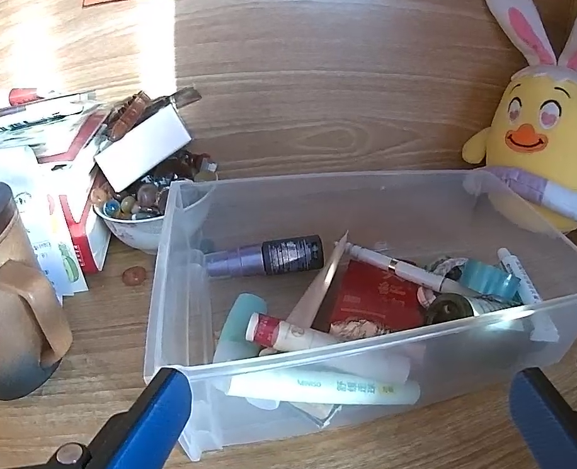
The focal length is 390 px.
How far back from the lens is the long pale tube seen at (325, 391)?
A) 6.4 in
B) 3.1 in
A
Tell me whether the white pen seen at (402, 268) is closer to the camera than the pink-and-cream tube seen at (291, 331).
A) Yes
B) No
B
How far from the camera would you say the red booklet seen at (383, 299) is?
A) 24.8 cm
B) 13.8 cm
A
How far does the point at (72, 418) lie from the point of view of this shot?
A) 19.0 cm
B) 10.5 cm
A
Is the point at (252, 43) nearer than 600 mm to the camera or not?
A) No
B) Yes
B
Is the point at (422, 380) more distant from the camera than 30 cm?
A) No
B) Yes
A
